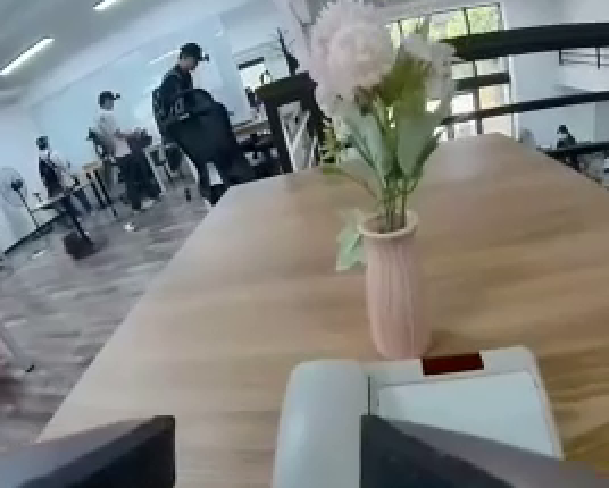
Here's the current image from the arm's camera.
The camera is separated from the spot at (264, 41) by 4.67 m.
Straight-line distance, the spot at (560, 239) to the spot at (387, 253): 0.30 m.
The range from the camera to the spot at (98, 255) is 3.24 m.
Looking through the camera, the spot at (139, 78) is about 4.67 m away.
